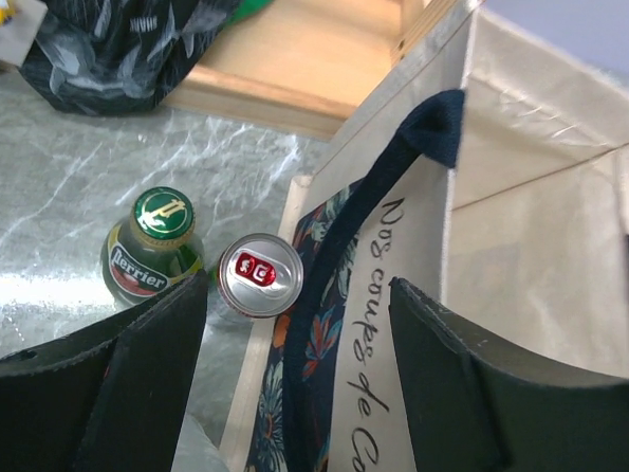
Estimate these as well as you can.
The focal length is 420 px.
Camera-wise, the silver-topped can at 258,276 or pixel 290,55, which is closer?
the silver-topped can at 258,276

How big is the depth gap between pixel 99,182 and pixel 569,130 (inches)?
4.4 inches

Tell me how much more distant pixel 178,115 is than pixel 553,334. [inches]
5.2 inches

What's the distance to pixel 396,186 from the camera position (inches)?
8.3 inches

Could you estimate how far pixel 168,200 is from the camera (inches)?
7.2 inches

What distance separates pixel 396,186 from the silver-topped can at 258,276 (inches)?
3.8 inches

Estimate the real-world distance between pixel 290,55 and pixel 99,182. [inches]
9.4 inches

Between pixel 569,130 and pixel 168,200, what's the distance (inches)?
8.9 inches

